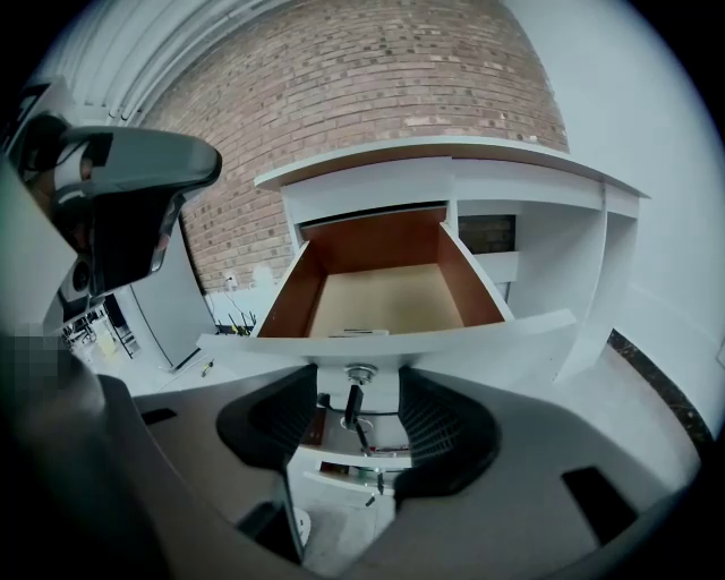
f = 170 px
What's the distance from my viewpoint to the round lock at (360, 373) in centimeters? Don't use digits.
ten centimetres
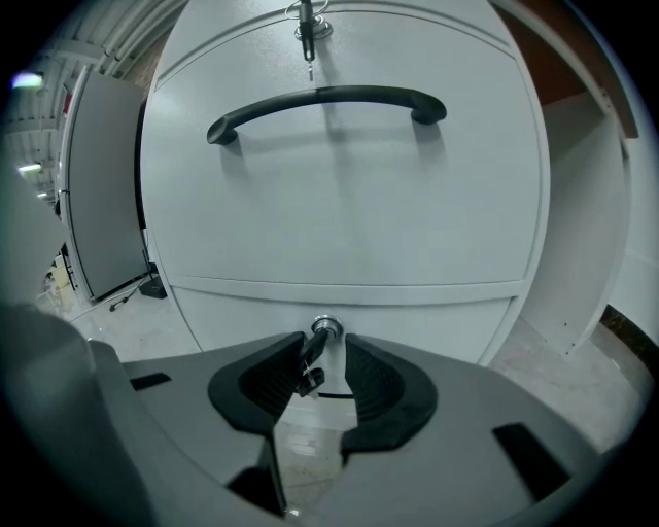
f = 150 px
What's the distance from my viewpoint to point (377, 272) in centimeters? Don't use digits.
eight centimetres
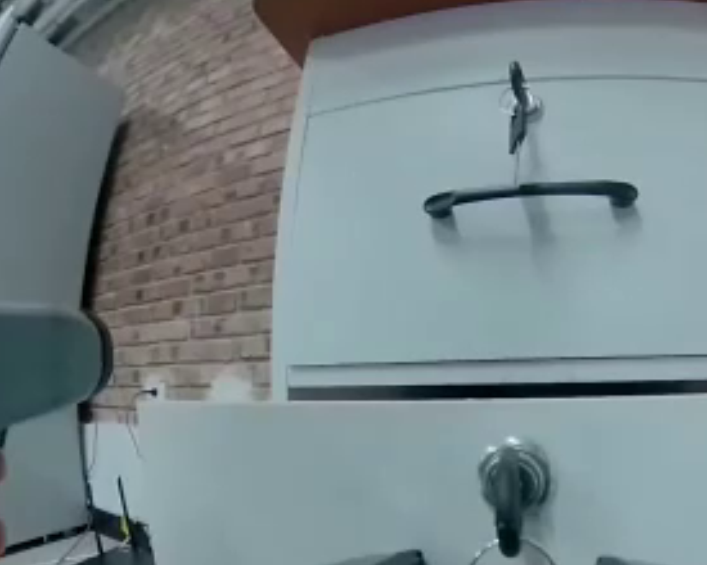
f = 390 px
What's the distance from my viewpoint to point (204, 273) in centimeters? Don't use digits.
one hundred twelve centimetres
